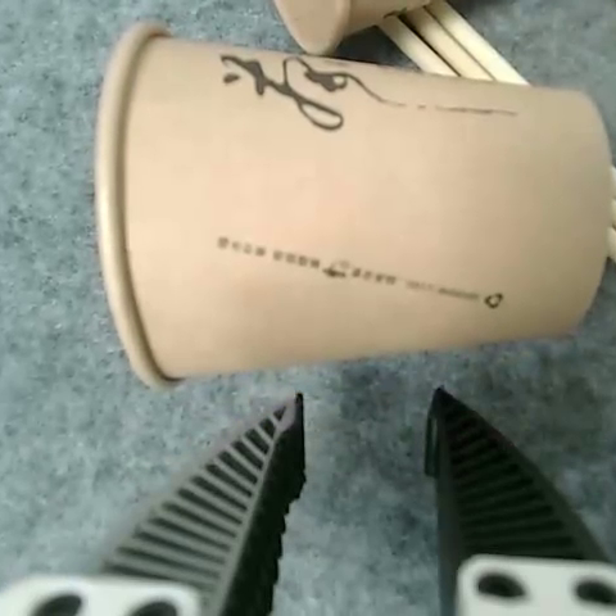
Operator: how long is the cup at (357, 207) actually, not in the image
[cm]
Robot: 8.3cm
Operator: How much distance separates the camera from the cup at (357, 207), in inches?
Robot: 3.6in
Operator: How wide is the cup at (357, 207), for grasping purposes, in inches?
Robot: 2.1in
